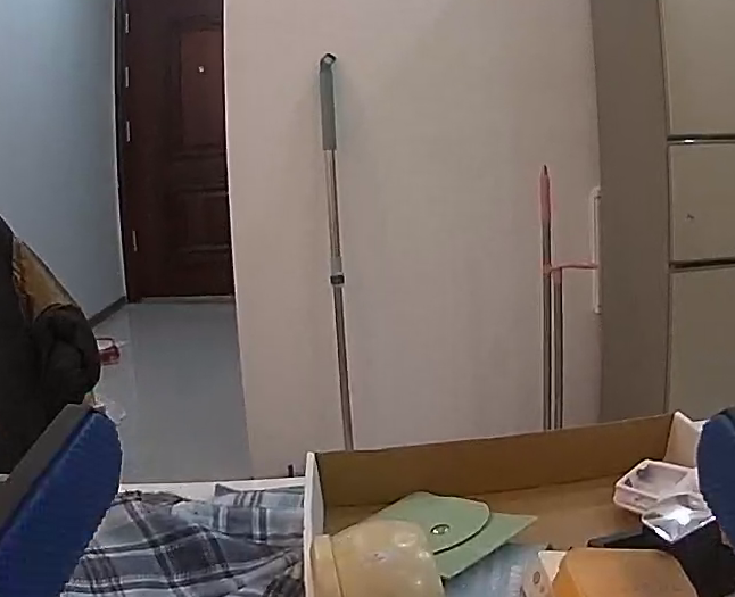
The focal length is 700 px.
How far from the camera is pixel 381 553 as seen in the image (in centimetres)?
25.7

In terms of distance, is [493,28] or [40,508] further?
[493,28]

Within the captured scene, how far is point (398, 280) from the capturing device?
174.7cm

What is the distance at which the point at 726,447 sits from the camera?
0.329 feet

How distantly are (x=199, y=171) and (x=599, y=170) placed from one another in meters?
3.08

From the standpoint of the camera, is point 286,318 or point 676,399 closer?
point 676,399

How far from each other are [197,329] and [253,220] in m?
2.13

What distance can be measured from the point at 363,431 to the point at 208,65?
10.091 ft

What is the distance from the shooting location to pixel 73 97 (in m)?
3.56

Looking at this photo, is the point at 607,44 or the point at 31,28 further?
the point at 31,28

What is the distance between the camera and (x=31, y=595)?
84 millimetres

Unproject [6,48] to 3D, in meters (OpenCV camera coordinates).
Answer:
(-1.662, -1.075, 2.720)

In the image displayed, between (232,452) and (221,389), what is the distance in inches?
23.86

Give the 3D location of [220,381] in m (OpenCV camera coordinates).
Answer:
(-0.617, 0.356, 2.886)

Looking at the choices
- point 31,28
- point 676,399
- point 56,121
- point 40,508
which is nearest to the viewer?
point 40,508

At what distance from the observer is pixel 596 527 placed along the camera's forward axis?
14.74 inches

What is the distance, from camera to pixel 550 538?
14.58 inches

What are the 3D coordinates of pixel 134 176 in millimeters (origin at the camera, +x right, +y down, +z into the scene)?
(-1508, -752, 4288)

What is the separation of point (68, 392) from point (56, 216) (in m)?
2.30

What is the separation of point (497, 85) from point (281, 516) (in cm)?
146.4

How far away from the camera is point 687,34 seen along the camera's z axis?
1.17 meters

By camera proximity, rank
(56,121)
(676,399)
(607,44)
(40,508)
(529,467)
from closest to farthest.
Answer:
(40,508) → (529,467) → (676,399) → (607,44) → (56,121)

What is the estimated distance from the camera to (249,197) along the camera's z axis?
5.626ft
